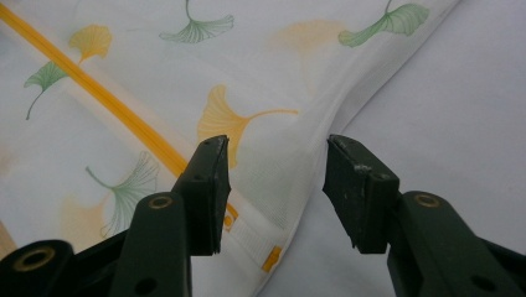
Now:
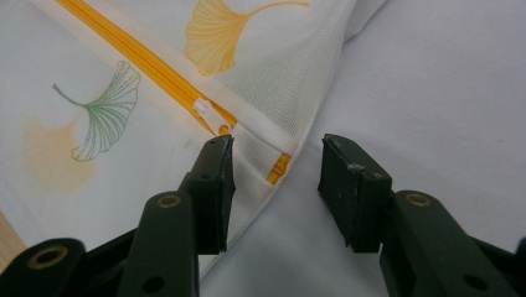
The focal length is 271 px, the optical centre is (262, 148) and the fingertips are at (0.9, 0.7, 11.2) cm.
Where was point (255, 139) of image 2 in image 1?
[252, 233]
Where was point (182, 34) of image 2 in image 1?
[194, 130]
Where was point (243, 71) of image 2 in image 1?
[244, 171]
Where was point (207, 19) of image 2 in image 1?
[215, 118]
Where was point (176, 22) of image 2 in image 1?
[191, 117]
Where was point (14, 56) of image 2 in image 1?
[55, 138]
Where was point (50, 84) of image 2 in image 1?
[83, 167]
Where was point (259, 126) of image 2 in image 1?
[256, 221]
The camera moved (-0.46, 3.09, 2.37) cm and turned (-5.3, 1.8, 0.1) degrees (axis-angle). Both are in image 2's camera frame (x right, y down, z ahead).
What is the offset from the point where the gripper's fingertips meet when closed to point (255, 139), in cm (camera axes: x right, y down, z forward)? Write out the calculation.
Match in image 1: (252, 233)
Lens distortion: small
Without the rotation = (252, 233) rotated by (5.3, -1.8, -0.1) degrees = (244, 206)
Shift in y = 206 - 139 = 67 px
Pixels from centre = 206 - 148 = 58 px
Depth = (focal length * move down - pixels from centre * move ahead) / shift = (271 * 3.09 - 58 * 2.37) / 67 = (837.39 - 137.46) / 67 = 699.93 / 67 = 10.4 cm
Right of the camera = (x - centre x) * depth / focal length = (255 - 262) * 10.4 / 271 = -0.3 cm
Down from the camera = (y - centre y) * depth / focal length = (139 - 148) * 10.4 / 271 = -0.3 cm
From the fingertips = (right, down, depth) - fingertips = (-0.3, -0.3, 10.4) - (0.9, 0.7, 11.2) = (-1.2, -1.0, -0.8) cm
Between the fingers? maybe
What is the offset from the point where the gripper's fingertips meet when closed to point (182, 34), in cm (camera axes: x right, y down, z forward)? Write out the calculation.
Match in image 1: (194, 130)
Lens distortion: small
Without the rotation = (194, 130) rotated by (5.3, -1.8, -0.1) degrees = (184, 104)
Shift in y = 104 - 34 = 70 px
Pixels from centre = 104 - 148 = -44 px
Depth = (focal length * move down - pixels from centre * move ahead) / shift = (271 * 3.09 - (-44) * 2.37) / 70 = (837.39 - (-104.28)) / 70 = 941.67 / 70 = 13.5 cm
Right of the camera = (x - centre x) * depth / focal length = (182 - 262) * 13.5 / 271 = -4.0 cm
Down from the camera = (y - centre y) * depth / focal length = (34 - 148) * 13.5 / 271 = -5.7 cm
From the fingertips = (right, down, depth) - fingertips = (-4.0, -5.7, 13.5) - (0.9, 0.7, 11.2) = (-4.9, -6.4, 2.3) cm
Between the fingers? no
